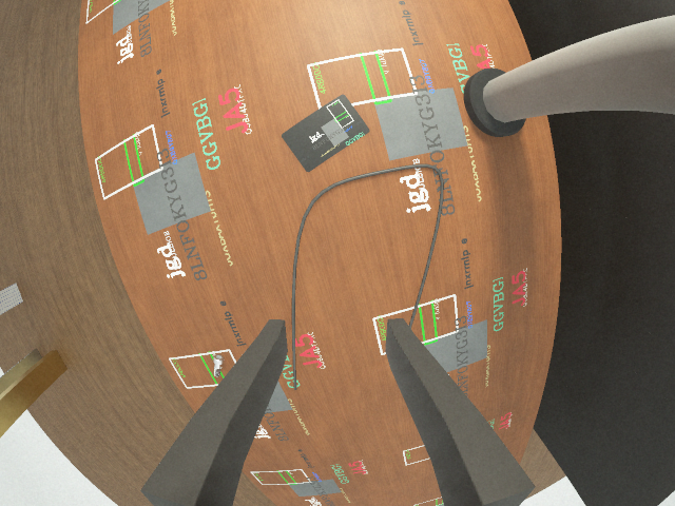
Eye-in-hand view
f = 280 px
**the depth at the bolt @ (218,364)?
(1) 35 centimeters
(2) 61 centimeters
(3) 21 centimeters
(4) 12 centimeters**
1

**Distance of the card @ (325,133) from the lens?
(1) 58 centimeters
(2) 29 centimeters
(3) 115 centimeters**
2

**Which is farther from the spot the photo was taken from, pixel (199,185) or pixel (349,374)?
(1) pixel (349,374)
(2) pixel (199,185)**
1

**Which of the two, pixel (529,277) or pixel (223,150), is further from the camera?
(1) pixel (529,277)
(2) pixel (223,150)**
1

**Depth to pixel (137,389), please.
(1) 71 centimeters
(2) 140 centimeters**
2

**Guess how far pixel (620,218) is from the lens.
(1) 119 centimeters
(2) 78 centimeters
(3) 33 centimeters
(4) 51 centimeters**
3

